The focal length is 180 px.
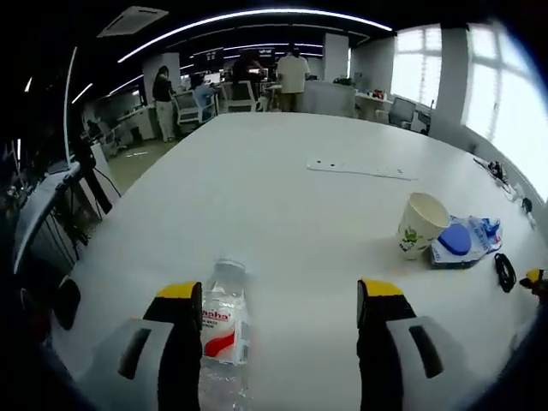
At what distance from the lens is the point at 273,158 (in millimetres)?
431

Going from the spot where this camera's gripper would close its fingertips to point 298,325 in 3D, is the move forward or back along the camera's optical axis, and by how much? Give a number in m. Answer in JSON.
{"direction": "forward", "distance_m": 0.032}

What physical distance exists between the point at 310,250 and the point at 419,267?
0.17m

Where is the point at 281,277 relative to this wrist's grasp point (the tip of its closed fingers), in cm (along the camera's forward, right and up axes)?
(7.8, 0.4, -3.8)

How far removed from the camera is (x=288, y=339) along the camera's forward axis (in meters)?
0.14

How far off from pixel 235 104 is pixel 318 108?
147.5cm

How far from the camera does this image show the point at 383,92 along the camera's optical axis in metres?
2.60

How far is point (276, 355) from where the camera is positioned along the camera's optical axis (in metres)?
0.13

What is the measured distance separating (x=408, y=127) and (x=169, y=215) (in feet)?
9.84

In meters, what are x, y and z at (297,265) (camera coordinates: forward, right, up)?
(0.215, 0.022, -0.078)

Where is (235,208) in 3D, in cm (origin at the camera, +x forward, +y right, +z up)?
(29.6, -7.5, -0.9)

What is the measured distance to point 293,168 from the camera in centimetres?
39.8

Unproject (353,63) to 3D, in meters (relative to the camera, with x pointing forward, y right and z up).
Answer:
(4.440, 2.501, 4.774)

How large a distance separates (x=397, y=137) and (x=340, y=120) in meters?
0.29

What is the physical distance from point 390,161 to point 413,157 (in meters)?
0.16

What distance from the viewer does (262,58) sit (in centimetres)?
241.8

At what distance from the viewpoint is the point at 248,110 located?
2260 millimetres

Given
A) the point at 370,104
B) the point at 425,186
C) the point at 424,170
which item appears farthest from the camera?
the point at 370,104

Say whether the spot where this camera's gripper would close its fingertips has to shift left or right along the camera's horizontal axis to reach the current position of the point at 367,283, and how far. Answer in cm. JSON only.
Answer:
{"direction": "right", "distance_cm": 5.5}

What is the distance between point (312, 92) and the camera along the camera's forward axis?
130.1cm

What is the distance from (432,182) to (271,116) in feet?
2.33

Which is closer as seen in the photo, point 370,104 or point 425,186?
point 425,186

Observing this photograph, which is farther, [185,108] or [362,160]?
[185,108]

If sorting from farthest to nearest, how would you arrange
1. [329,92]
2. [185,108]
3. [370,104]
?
[370,104] > [185,108] > [329,92]

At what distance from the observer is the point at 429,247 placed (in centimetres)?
21.4

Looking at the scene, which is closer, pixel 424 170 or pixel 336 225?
pixel 336 225

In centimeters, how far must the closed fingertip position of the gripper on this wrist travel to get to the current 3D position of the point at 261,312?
8.2
